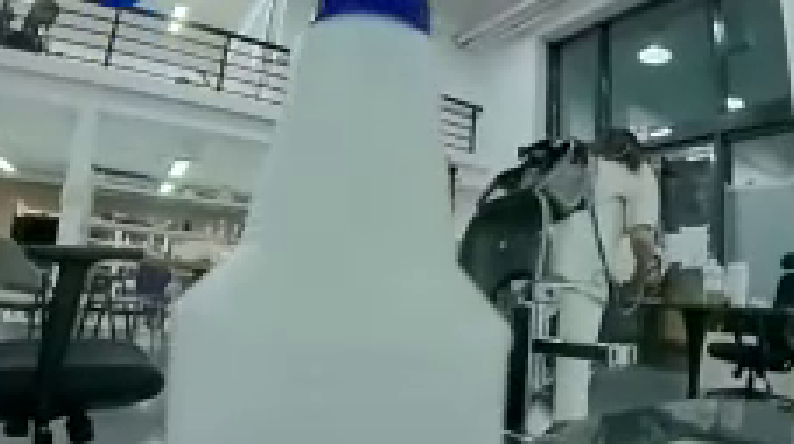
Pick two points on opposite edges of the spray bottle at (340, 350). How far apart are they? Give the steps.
True size ≈ 7.2 cm
Edge pixels: (173, 340), (505, 360)
Size in the image = √((505 - 173)² + (360 - 340)²) = 333 px
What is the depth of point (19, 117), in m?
4.436
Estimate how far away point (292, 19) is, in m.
6.065
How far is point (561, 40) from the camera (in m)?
6.786
